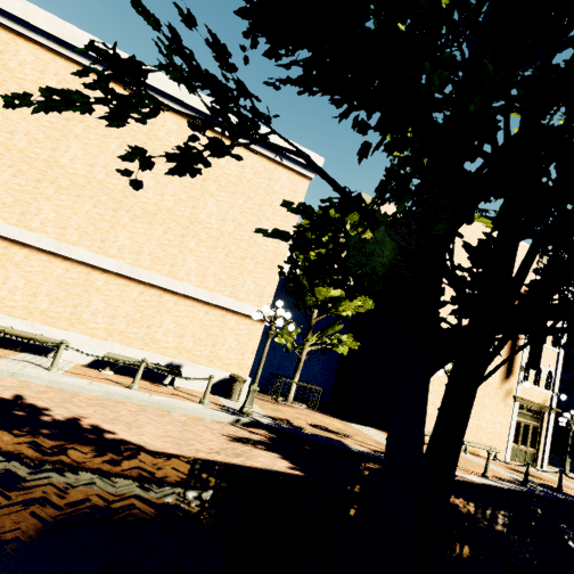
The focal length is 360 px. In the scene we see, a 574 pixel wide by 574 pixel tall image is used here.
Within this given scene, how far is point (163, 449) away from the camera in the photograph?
22.2 feet

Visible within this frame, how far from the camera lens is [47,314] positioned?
12178mm

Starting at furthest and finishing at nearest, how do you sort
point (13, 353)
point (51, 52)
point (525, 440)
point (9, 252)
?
point (525, 440)
point (51, 52)
point (9, 252)
point (13, 353)

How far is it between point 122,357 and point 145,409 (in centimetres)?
362

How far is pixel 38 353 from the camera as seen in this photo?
39.0ft

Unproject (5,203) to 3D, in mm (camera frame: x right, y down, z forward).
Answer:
(-8673, -2589, 12048)

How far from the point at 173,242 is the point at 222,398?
231 inches

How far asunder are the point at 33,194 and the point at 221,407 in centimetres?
903

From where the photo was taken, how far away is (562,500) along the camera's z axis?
38.4 ft

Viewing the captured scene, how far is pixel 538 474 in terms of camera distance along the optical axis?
16618 millimetres

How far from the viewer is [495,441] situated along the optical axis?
1806 cm

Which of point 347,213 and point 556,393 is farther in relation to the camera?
point 556,393

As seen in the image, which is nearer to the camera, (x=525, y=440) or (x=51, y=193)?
(x=51, y=193)

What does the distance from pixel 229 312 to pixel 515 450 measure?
56.5 ft

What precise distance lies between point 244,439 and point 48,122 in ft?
38.9

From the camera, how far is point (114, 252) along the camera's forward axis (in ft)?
42.4

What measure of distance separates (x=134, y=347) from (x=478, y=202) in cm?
1296

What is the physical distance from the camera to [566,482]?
53.8 feet

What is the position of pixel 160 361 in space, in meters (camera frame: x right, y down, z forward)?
(-4.35, 2.59, 13.03)

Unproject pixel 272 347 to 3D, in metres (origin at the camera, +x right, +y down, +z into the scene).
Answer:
(-0.75, 3.52, 21.12)

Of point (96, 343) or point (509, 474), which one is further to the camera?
point (509, 474)

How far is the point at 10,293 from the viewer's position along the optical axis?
1192 cm

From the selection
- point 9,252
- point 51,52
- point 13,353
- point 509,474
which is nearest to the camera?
point 13,353
